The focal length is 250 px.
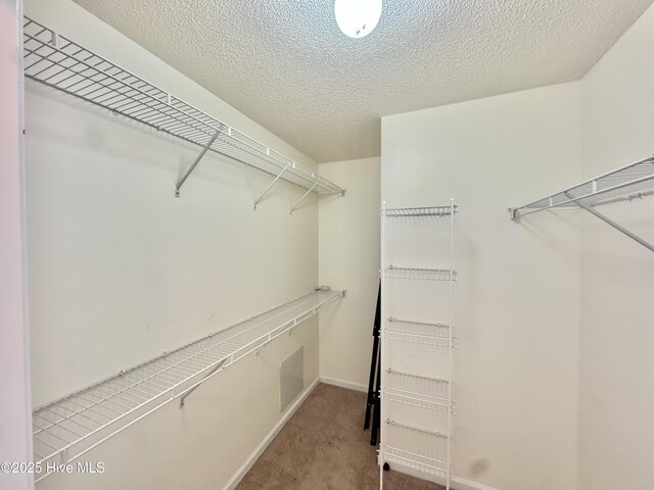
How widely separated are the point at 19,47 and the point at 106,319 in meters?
0.86

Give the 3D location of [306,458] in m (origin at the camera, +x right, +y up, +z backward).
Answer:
(-0.15, -1.58, -1.82)

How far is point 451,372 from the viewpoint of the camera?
158cm

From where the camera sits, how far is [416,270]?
171cm

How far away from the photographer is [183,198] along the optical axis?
129 cm

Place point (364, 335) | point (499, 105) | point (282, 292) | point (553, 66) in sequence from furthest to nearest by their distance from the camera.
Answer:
point (364, 335) → point (282, 292) → point (499, 105) → point (553, 66)

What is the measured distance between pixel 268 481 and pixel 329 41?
8.39 ft

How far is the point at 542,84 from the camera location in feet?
4.62

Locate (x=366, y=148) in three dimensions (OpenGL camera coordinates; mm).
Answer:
(374, 919, -2352)

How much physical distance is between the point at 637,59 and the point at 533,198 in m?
0.66

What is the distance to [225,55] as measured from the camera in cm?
118

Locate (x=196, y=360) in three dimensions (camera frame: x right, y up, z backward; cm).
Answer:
(-62, -56, -118)

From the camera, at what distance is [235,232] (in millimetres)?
1642

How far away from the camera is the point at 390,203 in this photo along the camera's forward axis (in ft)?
5.87

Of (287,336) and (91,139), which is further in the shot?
(287,336)

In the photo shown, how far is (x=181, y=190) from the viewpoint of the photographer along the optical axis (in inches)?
50.2

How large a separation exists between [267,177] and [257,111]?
46 centimetres

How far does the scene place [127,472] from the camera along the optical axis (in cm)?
102

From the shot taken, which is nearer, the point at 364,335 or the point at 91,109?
the point at 91,109

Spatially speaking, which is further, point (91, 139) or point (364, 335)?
point (364, 335)

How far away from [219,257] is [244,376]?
0.85 metres

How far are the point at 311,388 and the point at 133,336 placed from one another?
203 centimetres

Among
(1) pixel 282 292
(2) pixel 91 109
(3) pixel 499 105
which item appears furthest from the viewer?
(1) pixel 282 292
